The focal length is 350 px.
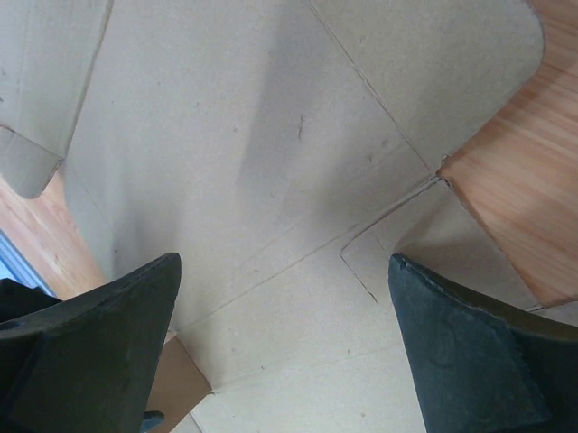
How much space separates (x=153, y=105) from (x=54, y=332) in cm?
17.2

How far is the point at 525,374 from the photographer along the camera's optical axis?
65 mm

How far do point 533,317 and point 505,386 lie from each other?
0.068ft

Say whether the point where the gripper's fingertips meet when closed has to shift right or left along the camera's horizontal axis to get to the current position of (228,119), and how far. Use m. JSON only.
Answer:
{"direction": "left", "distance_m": 0.024}

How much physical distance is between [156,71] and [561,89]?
190 mm

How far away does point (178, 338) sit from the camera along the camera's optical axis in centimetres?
29.7

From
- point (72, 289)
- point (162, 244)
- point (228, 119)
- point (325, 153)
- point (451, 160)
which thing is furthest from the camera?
point (72, 289)

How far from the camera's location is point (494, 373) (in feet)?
0.24

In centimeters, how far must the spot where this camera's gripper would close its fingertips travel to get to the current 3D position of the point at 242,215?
5.6

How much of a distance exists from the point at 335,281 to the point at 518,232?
8.3cm

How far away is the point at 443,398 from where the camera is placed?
0.10m

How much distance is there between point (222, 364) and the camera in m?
0.27

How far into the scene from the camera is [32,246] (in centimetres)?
46.2

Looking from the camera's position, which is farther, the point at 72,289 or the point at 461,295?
the point at 72,289

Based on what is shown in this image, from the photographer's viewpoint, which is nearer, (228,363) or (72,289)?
(228,363)

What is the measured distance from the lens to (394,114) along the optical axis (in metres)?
0.13

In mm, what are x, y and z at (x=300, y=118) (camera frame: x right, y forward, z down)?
(6, 155, -42)

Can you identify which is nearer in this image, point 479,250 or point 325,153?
point 479,250

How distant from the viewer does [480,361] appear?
0.262 feet

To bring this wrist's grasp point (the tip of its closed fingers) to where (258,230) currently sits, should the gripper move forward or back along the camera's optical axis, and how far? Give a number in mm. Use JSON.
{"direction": "forward", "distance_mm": 46}

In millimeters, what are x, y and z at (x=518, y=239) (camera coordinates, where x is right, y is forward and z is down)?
(81, 121, 9)

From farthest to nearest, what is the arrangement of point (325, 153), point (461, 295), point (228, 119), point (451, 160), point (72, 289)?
point (72, 289), point (228, 119), point (325, 153), point (451, 160), point (461, 295)

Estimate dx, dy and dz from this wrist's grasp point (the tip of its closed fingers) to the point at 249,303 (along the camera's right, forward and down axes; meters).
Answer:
(-0.017, 0.072, 0.037)

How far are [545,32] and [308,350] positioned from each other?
17.9 centimetres

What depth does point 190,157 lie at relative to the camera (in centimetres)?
20.8

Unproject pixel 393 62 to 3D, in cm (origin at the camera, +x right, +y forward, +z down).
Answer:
(3.8, 12.5, -5.4)
